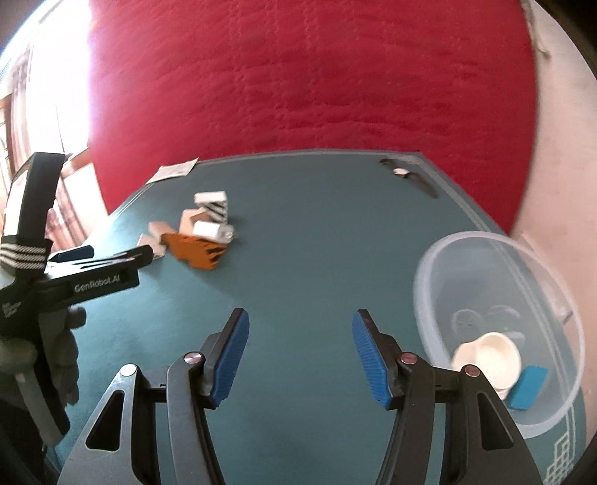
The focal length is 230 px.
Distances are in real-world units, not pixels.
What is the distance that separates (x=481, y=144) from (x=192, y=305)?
80.4 cm

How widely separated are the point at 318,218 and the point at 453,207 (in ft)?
0.77

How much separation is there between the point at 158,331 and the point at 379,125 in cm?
63.2

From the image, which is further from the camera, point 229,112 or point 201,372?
point 229,112

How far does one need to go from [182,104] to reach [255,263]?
59.1 cm

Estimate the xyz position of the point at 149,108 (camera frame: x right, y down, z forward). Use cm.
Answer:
(-47.3, -45.9, 50.7)

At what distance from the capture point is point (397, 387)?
6.1 cm

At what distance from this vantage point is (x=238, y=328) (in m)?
0.10

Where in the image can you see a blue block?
[530, 386]

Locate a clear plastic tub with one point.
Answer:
(560, 299)

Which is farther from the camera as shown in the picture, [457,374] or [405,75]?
[405,75]

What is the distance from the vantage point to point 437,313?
0.581 ft

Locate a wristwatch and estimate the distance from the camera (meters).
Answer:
(407, 175), 0.405 meters

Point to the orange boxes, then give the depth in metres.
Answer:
(196, 252), 0.235 metres

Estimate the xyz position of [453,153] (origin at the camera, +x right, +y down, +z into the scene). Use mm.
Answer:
(447, -292, 515)

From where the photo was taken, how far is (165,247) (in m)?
0.29

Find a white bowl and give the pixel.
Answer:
(489,356)

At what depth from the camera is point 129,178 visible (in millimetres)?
653

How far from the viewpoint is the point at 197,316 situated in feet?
0.66

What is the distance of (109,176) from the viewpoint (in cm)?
64.9

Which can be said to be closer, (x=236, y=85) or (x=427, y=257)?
(x=427, y=257)

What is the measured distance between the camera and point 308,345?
17.3cm
